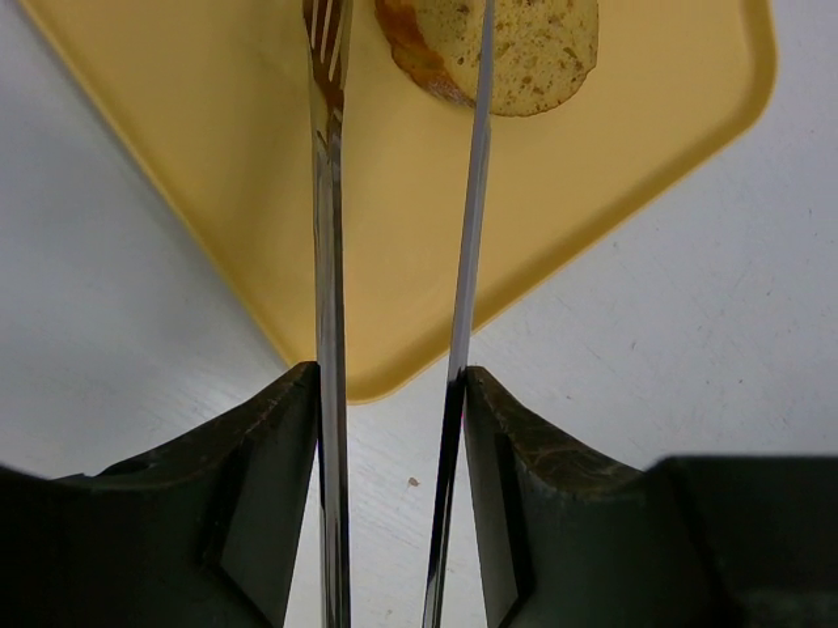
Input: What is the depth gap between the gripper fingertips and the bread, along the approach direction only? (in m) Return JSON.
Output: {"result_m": 0.131}
